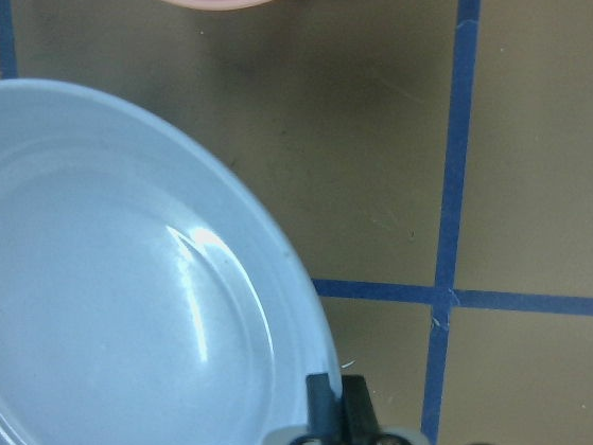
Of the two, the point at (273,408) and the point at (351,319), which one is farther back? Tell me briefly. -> My answer is the point at (351,319).
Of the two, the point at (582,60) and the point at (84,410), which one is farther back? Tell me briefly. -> My answer is the point at (582,60).
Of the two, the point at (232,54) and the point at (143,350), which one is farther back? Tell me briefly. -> My answer is the point at (232,54).
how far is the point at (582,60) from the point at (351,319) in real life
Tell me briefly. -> That's roughly 16.9 cm.
